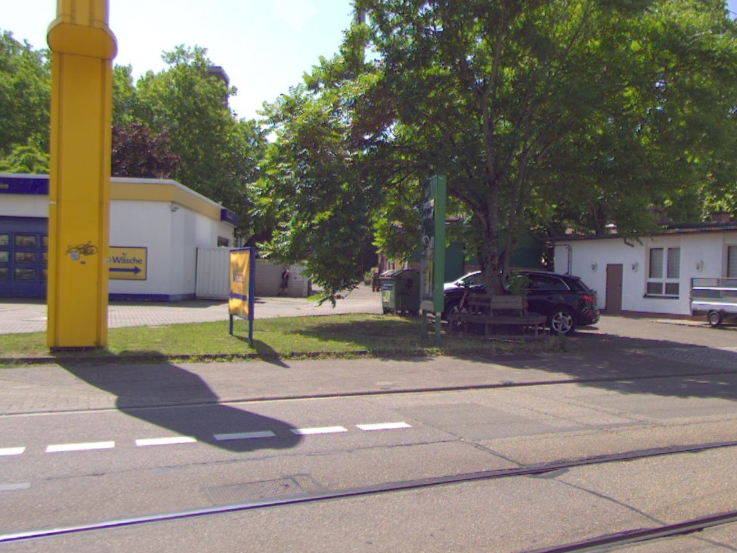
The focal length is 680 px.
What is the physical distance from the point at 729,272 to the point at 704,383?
49.7ft

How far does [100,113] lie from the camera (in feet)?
36.5

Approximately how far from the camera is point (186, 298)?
25.2 m

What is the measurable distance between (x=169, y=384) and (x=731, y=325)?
18.4 meters

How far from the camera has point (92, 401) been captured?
8.05 metres

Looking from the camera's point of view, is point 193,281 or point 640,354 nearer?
point 640,354

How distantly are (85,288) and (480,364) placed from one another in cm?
652

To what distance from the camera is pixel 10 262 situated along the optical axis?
26636 millimetres

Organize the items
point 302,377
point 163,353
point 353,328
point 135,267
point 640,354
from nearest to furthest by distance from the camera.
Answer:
point 302,377 → point 163,353 → point 640,354 → point 353,328 → point 135,267

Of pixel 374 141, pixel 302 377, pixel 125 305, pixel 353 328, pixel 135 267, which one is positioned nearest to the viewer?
pixel 302 377

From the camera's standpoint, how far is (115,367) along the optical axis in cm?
1011

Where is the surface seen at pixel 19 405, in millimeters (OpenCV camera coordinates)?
(-3804, 1360, 7622)

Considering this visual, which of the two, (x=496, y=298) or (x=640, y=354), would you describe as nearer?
(x=640, y=354)

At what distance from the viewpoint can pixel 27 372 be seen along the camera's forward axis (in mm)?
9458

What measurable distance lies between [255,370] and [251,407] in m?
2.63

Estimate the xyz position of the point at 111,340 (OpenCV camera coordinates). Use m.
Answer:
(-4.27, 1.03, 11.56)

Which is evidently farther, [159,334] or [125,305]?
[125,305]

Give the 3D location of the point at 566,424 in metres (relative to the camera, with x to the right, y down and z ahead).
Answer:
(2.07, 1.49, 6.98)

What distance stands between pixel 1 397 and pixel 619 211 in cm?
1449

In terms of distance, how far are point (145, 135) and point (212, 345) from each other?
3310 cm

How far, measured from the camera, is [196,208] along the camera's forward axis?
1226 inches

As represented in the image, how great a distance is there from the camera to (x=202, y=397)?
27.4 feet

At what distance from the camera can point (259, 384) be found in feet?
30.1
